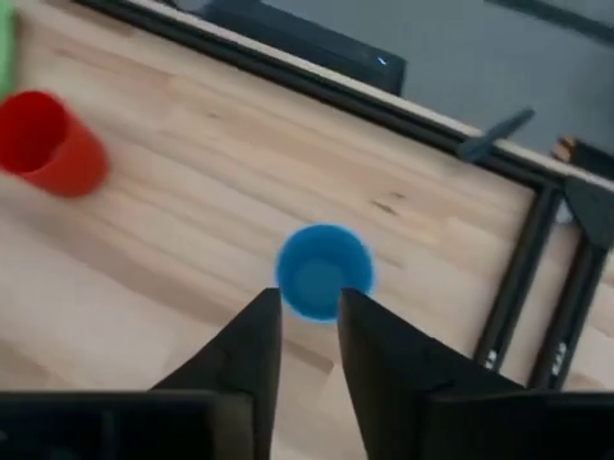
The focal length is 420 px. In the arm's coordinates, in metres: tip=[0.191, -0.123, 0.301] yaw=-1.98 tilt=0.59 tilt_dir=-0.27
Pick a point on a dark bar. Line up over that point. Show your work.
Dark bar: pixel (516, 283)
Where the gripper would land: (317, 318)
Error right in the picture ≈ 0.196 m
Error up in the picture ≈ 0.036 m
Picture right, in the arm's axes = (cos(yaw), sin(yaw)) = (cos(-1.98), sin(-1.98)) = (-0.398, -0.917)
Picture up, in the arm's axes = (-sin(yaw), cos(yaw)) = (0.917, -0.398)
Move = error right · picture right + error up · picture up = 0.196 · (-0.398, -0.917) + 0.036 · (0.917, -0.398) = (-0.045, -0.194) m
New position = tip + move = (0.191, -0.123) + (-0.045, -0.194) = (0.146, -0.317) m
Distance to move = √((-0.045)² + (-0.194)²) = 0.199 m
Lined up to begin with (within 0.02 m)? 0.199 ≥ 0.02, so no
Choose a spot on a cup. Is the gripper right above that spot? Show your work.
Cup: pixel (36, 141)
Where the gripper would land: (317, 318)
Error right in the picture ≈ -0.296 m
Error up in the picture ≈ 0.185 m
Picture right, in the arm's axes = (cos(yaw), sin(yaw)) = (cos(-1.98), sin(-1.98)) = (-0.398, -0.917)
Picture up, in the arm's axes = (-sin(yaw), cos(yaw)) = (0.917, -0.398)
Move = error right · picture right + error up · picture up = -0.296 · (-0.398, -0.917) + 0.185 · (0.917, -0.398) = (0.287, 0.198) m
New position = tip + move = (0.191, -0.123) + (0.287, 0.198) = (0.478, 0.075) m
Distance to move = √(0.287² + 0.198²) = 0.349 m
Lined up (within 0.02 m)? 0.349 ≥ 0.02, so no
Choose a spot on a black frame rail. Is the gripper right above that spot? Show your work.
Black frame rail: pixel (599, 205)
Where the gripper would land: (317, 318)
Error right in the picture ≈ 0.285 m
Error up in the picture ≈ 0.114 m
Picture right, in the arm's axes = (cos(yaw), sin(yaw)) = (cos(-1.98), sin(-1.98)) = (-0.398, -0.917)
Picture up, in the arm's axes = (-sin(yaw), cos(yaw)) = (0.917, -0.398)
Move = error right · picture right + error up · picture up = 0.285 · (-0.398, -0.917) + 0.114 · (0.917, -0.398) = (-0.009, -0.307) m
New position = tip + move = (0.191, -0.123) + (-0.009, -0.307) = (0.182, -0.430) m
Distance to move = √((-0.009)² + (-0.307)²) = 0.307 m
Lined up (within 0.02 m)? 0.307 ≥ 0.02, so no
